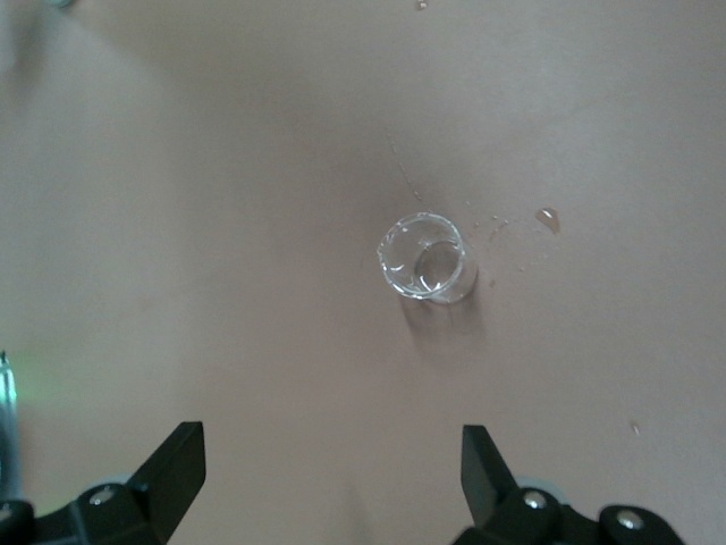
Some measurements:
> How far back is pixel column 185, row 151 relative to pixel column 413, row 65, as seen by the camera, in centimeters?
about 8.4 cm
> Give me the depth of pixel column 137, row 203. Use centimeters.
about 42.9 cm
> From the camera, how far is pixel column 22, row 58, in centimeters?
about 54.3 cm
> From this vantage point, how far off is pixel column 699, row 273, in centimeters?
about 24.2 cm
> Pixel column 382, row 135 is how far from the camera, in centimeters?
about 33.1 cm
